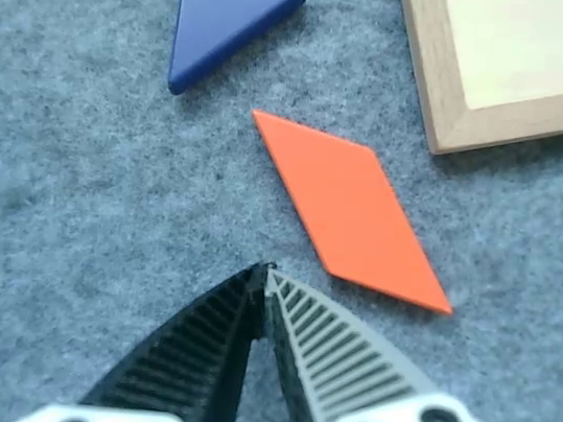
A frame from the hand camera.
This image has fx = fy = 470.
- The dark blue triangle located at column 231, row 5 — depth in cm?
- 12.7cm
- Distance between the spot at column 513, row 247 and the orange parallelogram located at column 351, row 211 please
Measure in cm.
- 4.7cm
- How much distance lies between the spot at column 132, row 364 and the dark blue triangle located at column 231, row 5, point to point in cm?
- 9.3cm
- i need the depth for the orange parallelogram located at column 351, row 211
Measure in cm.
- 12.2cm
- Which sits further from the lens, the spot at column 132, row 364 or the spot at column 377, row 278?
- the spot at column 377, row 278
- Range to the spot at column 513, row 247 in cm?
- 12.8cm
- How far is the spot at column 17, row 44 located from the spot at column 513, row 125 in cm?
- 14.0cm
